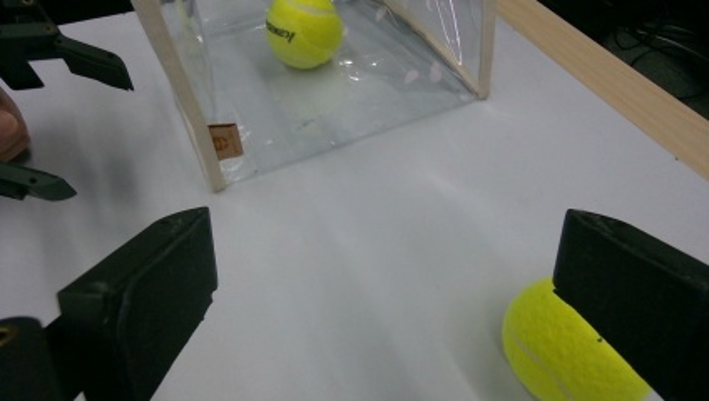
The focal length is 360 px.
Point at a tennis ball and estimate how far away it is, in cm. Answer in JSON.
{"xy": [303, 22], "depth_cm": 29.6}
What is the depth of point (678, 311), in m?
0.063
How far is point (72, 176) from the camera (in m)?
0.274
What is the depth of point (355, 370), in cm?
20.4
